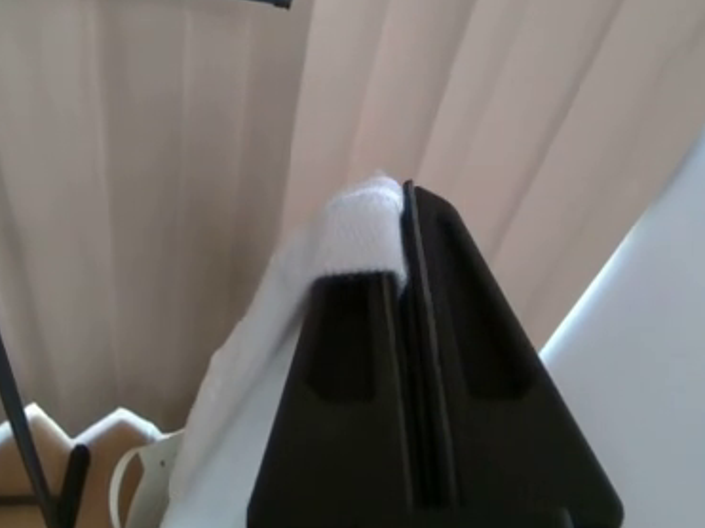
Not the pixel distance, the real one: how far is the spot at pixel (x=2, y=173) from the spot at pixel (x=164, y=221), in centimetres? 23.4 centimetres
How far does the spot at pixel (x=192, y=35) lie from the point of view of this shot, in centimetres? 73.7 centimetres
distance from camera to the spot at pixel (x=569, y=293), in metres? 1.227 metres
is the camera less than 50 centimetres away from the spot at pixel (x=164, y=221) no
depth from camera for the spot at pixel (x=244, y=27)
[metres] 0.750 metres
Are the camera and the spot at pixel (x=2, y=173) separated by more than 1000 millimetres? no
